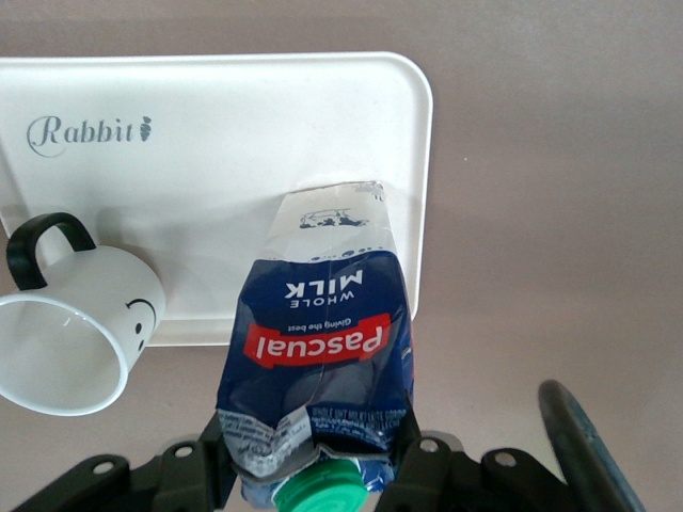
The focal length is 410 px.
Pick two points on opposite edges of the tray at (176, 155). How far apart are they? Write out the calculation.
True size ≈ 22.2 cm
Opposite edges: (214, 57), (219, 344)
Apparent size = √((219 − 214)² + (344 − 57)²) = 287 px
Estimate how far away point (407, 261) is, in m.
0.326
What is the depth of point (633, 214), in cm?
32.0
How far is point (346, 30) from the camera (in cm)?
26.0
